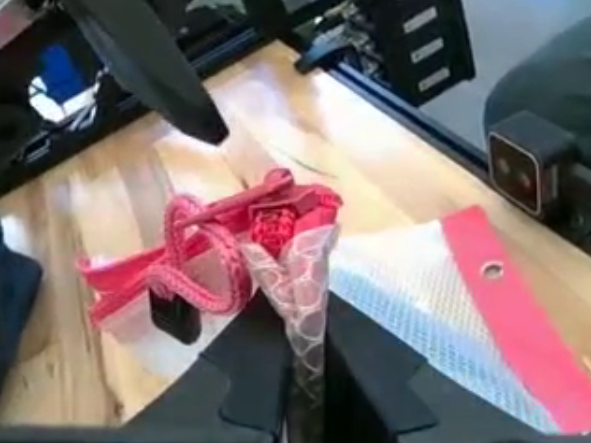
depth order the spot at pixel x=309, y=427 vs the spot at pixel x=257, y=75 - farther: spot at pixel x=257, y=75
measured depth of the spot at pixel x=174, y=142 (metres): 0.623
the spot at pixel x=423, y=329 depth (from camera) (metres): 0.334
proximity winner the spot at pixel x=247, y=55 vs the spot at pixel x=161, y=221: spot at pixel x=161, y=221
true distance the spot at pixel x=309, y=427 to the spot at pixel x=174, y=142 (metres): 0.560
